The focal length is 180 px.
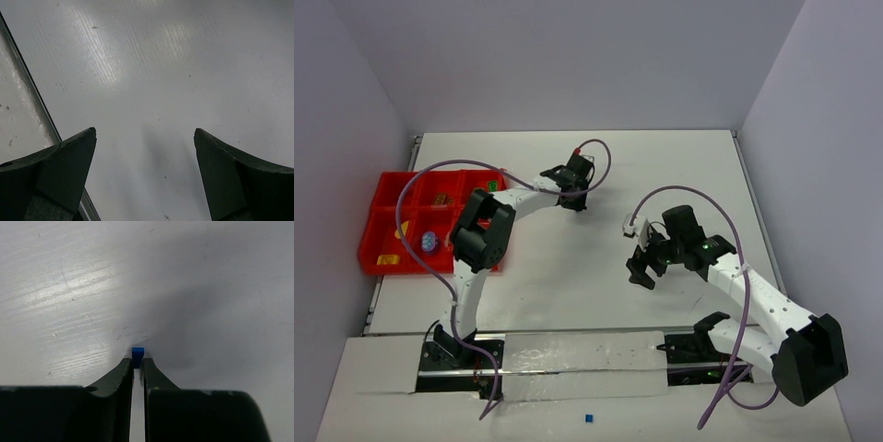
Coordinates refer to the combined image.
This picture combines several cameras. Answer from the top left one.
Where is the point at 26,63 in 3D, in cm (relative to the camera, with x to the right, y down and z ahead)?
(-17.1, -6.3, 24.5)

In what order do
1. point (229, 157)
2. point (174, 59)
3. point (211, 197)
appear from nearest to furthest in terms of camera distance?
point (229, 157) → point (211, 197) → point (174, 59)

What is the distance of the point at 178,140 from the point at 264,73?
0.445ft

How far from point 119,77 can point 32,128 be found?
142mm

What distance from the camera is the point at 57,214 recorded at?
9.1 cm

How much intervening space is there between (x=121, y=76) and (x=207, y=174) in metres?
0.167

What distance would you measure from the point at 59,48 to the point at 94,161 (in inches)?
6.29

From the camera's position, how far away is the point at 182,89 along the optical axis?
23.1 centimetres

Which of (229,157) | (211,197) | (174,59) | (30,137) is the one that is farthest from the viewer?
(30,137)

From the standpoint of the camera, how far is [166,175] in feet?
0.798

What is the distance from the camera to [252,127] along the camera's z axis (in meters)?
0.228

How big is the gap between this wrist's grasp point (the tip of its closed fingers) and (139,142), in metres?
0.097

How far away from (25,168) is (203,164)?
10.1 centimetres

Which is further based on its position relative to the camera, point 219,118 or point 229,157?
point 219,118

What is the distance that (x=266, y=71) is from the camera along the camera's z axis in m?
0.221

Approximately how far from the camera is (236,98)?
227 millimetres

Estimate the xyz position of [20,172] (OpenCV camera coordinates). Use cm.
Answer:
(-4.8, 2.3, 6.5)

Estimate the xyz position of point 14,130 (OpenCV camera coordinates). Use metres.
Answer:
(-0.192, 0.029, 0.251)

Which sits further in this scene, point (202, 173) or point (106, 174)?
point (106, 174)

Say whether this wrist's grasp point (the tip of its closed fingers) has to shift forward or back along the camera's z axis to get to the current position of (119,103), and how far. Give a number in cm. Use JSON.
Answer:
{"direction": "forward", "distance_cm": 9.0}

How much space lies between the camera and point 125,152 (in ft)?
0.804

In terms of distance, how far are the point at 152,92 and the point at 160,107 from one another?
2.1cm

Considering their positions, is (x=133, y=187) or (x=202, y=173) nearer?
(x=202, y=173)

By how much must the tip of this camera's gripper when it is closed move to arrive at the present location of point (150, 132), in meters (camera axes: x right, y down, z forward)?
(0.005, 0.012, 0.091)

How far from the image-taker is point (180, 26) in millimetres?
225

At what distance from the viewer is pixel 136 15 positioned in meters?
0.228

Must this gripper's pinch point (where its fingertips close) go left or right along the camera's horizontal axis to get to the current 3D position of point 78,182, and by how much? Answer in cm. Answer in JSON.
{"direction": "left", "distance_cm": 4.1}
